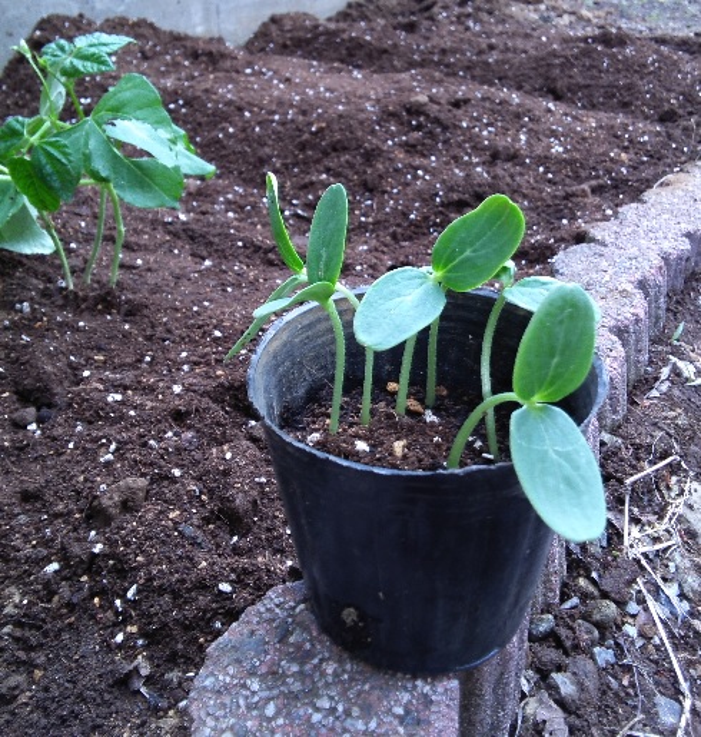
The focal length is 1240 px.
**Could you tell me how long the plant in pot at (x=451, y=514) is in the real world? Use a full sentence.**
From one end to the other, the plant in pot at (x=451, y=514) is roughly 5 inches.

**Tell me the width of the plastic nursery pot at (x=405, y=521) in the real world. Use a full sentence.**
For the plastic nursery pot at (x=405, y=521), the width is 4 inches.

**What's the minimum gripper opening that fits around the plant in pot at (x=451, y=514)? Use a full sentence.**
The estimated width of the plant in pot at (x=451, y=514) is 3 inches.

